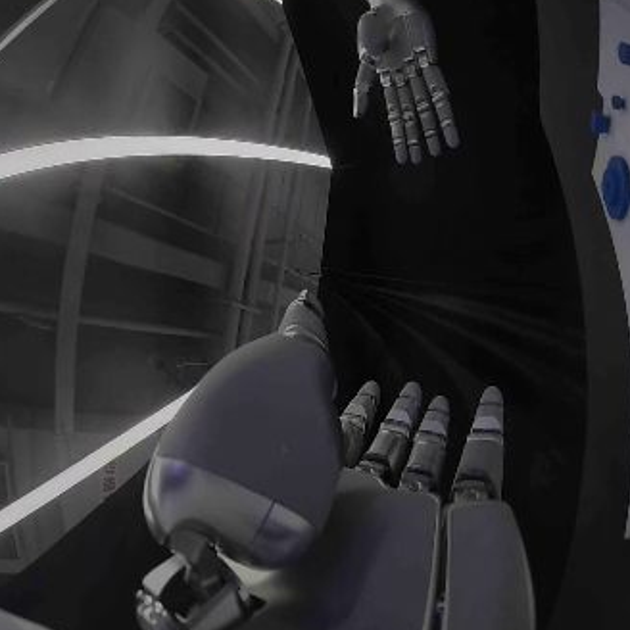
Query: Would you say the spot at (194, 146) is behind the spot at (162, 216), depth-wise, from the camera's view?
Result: no
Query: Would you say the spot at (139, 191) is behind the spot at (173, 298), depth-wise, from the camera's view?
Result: no
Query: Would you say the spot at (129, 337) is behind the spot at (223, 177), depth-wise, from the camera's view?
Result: no
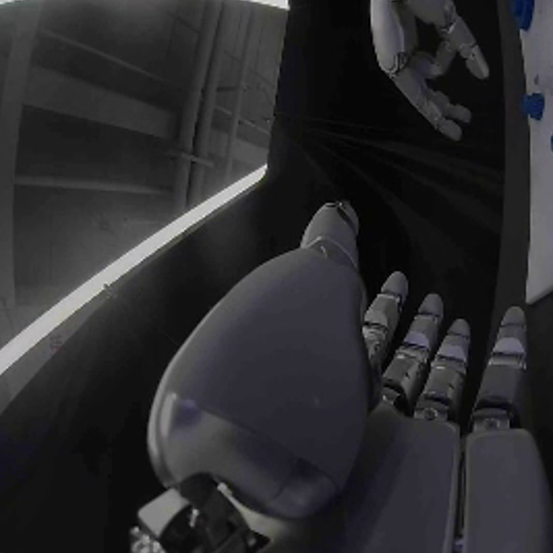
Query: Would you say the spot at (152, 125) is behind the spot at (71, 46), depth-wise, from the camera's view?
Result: yes
